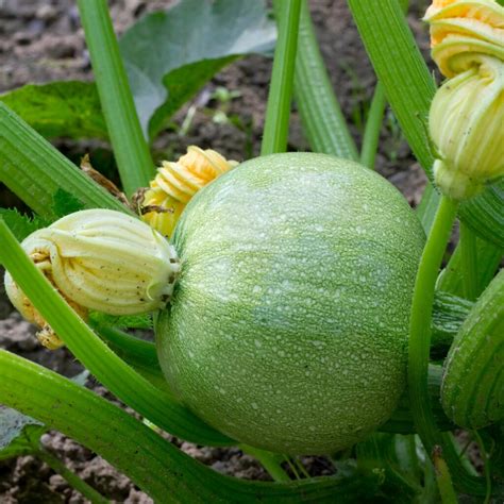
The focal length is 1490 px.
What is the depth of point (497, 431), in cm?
66.8
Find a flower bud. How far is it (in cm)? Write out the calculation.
Position in the image: (102, 263)
Opposite edges: (6, 280), (179, 269)
Size in the image = sqrt((179 - 6)^2 + (280 - 269)^2) = 173 px
True size ≈ 7.0 cm
Depth = focal length * true size / size in the image = 1490 * 7.0 / 173 = 60.3 cm
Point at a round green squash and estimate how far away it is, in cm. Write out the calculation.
Position in the image: (292, 302)
Opposite edges: (267, 449), (318, 155)
Size in the image = sqrt((318 - 267)^2 + (449 - 155)^2) = 298 px
True size ≈ 12.1 cm
Depth = focal length * true size / size in the image = 1490 * 12.1 / 298 = 60.5 cm
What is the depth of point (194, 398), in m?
0.624
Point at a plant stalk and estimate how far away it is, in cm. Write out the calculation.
Position in the image: (422, 351)
Opposite edges: (441, 198), (441, 483)
Size in the image = 483 - 198 = 285 px
True size ≈ 11.4 cm
Depth = focal length * true size / size in the image = 1490 * 11.4 / 285 = 59.6 cm
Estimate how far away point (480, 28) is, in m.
0.537
